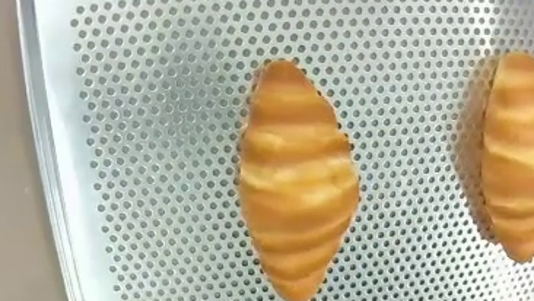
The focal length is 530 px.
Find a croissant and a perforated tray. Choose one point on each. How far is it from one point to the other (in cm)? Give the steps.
Croissant: pixel (299, 189), depth ≈ 27.8 cm
Perforated tray: pixel (148, 43), depth ≈ 28.7 cm
Gap in the image plane ≈ 11.8 cm
Depth gap = 28.7 - 27.8 = 0.9 cm
Straight-line distance = sqrt(gap in the image plane^2 + depth gap^2) = sqrt(11.8^2 + 0.9^2) = 11.8 cm
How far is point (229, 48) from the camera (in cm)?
29.5
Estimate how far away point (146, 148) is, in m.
0.31
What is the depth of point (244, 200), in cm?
29.7
